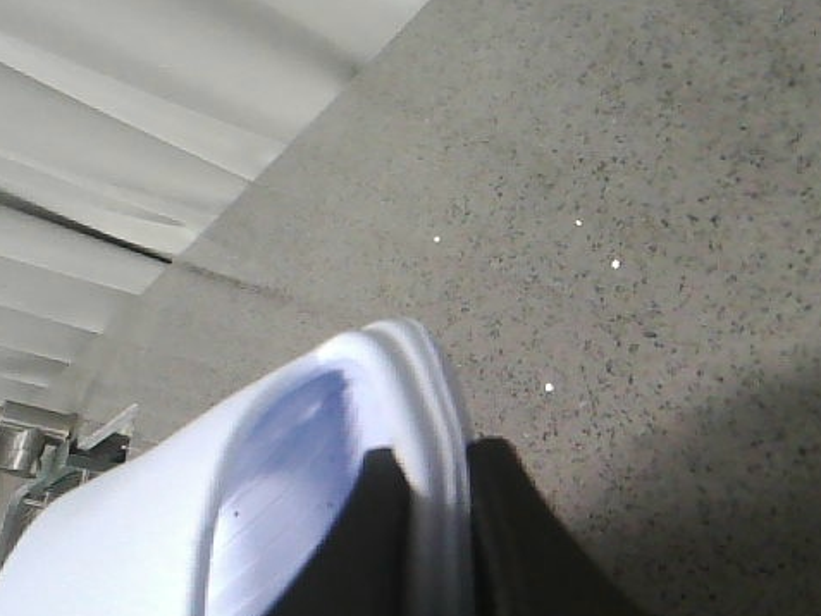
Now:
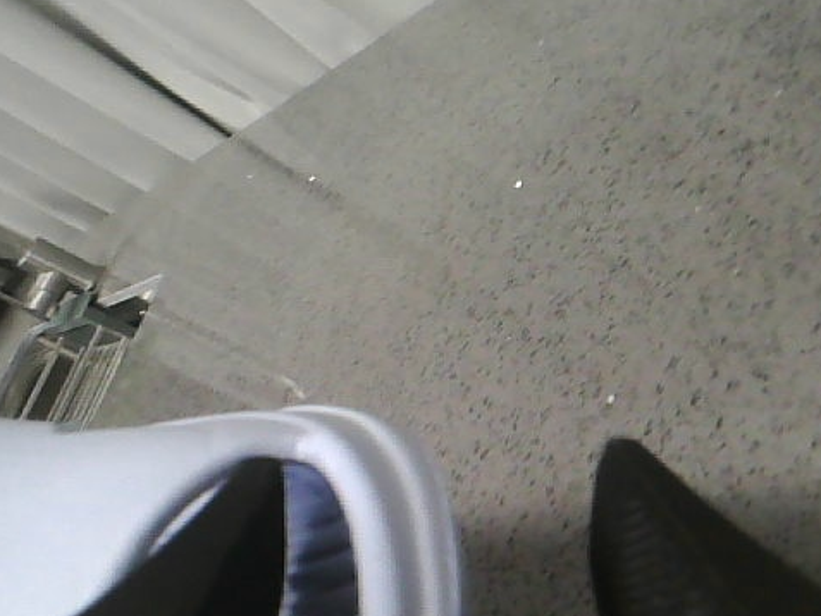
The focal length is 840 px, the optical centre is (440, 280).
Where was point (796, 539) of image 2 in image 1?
[698, 445]
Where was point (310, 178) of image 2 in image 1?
[255, 280]
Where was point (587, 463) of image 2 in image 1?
[543, 442]
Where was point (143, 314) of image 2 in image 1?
[125, 448]
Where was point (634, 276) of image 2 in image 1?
[543, 287]
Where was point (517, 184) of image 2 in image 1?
[436, 239]
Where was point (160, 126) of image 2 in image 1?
[103, 269]
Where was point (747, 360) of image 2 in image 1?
[639, 328]
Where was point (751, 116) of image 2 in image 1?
[599, 143]
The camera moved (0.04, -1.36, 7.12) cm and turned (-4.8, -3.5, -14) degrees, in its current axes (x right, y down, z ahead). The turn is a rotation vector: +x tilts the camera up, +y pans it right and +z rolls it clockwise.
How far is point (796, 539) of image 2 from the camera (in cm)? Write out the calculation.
Same point in image 1: (698, 445)
Lens distortion: small
Without the rotation = (698, 445) rotated by (4.8, 3.5, 14) degrees = (711, 440)
Shift in y = 440 − 539 = -99 px
Pixels from centre = 440 − 280 = 160 px
Depth = (focal length × move down − pixels from centre × move ahead) ÷ shift = (840 × (-1.36) − 160 × 7.12) ÷ (-99) = (-1142.4 − 1139.2) ÷ (-99) = -2281.6 ÷ (-99) = 23.0 cm
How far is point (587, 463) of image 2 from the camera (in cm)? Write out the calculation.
Same point in image 1: (543, 442)
Lens distortion: small
Without the rotation = (543, 442) rotated by (4.8, 3.5, 14) degrees = (560, 398)
Shift in y = 398 − 463 = -65 px
Pixels from centre = 398 − 280 = 118 px
Depth = (focal length × move down − pixels from centre × move ahead) ÷ shift = (840 × (-1.36) − 118 × 7.12) ÷ (-65) = (-1142.4 − 840.16) ÷ (-65) = -1982.56 ÷ (-65) = 30.5 cm
